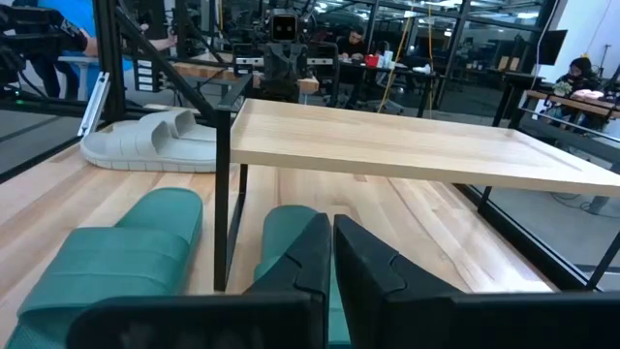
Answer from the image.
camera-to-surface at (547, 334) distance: 37 millimeters
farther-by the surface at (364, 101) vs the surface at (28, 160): 4219 millimeters
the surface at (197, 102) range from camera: 704 millimeters
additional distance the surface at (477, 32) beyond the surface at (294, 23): 3897 millimeters
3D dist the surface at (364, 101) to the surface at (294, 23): 4304 millimeters
